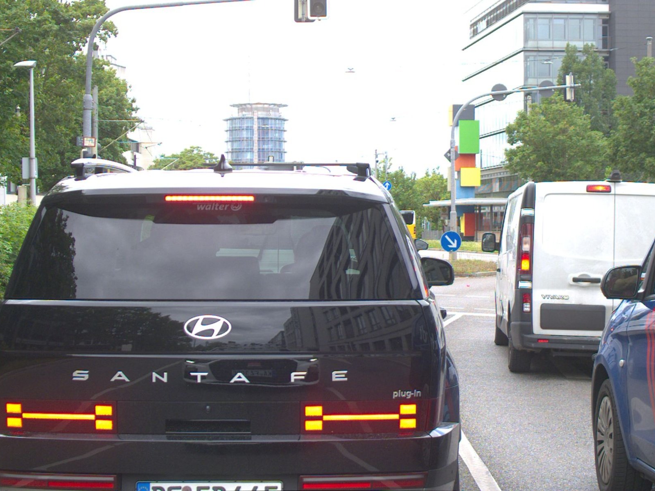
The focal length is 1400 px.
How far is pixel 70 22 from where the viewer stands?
4892 cm

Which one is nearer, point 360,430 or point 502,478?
point 360,430

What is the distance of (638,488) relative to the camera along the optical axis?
23.6ft

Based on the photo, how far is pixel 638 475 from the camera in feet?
23.4

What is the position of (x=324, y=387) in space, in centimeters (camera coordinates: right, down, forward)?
(-1, 50, 496)

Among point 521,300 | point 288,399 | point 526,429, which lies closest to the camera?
point 288,399

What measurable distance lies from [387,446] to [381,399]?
0.17 meters

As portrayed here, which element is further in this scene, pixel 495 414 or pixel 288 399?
pixel 495 414

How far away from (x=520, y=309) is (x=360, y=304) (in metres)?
9.79

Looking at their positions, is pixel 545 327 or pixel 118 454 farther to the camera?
pixel 545 327

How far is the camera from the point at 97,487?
493cm

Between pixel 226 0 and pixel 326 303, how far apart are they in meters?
24.1

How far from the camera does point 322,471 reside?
16.0ft

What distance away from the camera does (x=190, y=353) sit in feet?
15.6

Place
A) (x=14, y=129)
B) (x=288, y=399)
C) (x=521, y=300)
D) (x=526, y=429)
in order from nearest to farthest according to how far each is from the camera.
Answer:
(x=288, y=399)
(x=526, y=429)
(x=521, y=300)
(x=14, y=129)

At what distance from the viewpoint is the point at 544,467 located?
884 centimetres

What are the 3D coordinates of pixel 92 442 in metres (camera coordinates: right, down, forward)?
(-0.83, 0.69, 4.96)

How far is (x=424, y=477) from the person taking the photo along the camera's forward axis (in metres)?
4.88

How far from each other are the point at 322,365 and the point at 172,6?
2457 cm

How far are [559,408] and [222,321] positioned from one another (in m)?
7.18

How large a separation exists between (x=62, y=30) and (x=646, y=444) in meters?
42.4

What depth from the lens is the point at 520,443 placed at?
9.74 metres

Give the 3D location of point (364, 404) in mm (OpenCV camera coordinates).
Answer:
(131, 553, 4923)
